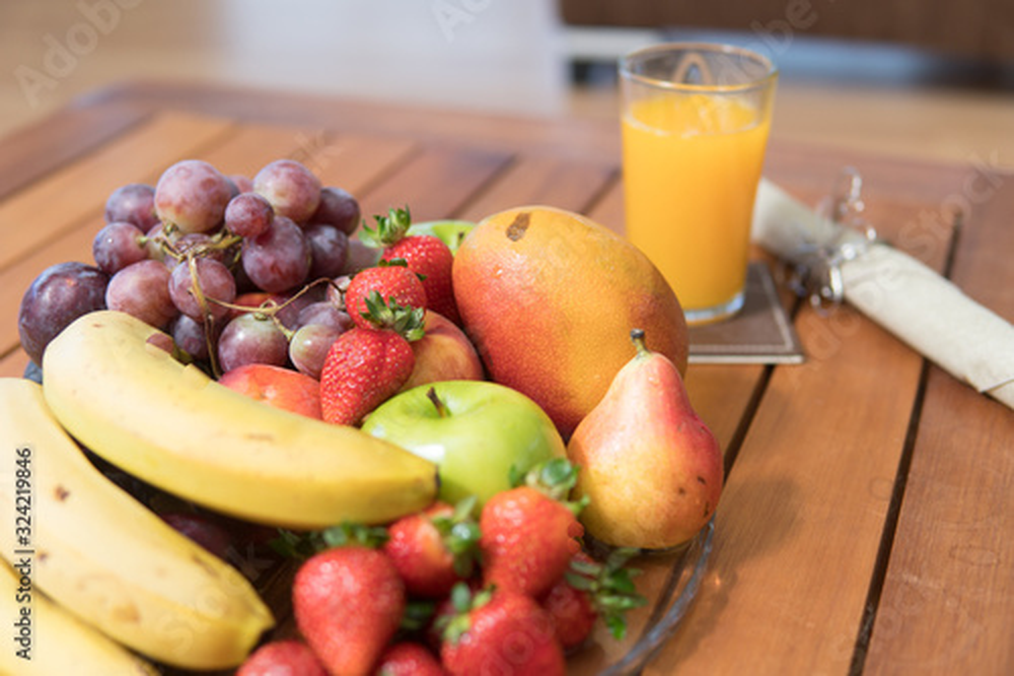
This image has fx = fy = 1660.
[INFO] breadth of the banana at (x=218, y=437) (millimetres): 39
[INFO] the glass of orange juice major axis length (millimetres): 136
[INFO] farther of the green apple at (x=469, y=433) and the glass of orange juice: glass of orange juice
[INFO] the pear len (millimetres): 80
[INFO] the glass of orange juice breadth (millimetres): 68
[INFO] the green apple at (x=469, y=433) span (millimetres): 72
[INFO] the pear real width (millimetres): 55
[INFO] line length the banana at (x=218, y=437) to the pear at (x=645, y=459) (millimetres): 154
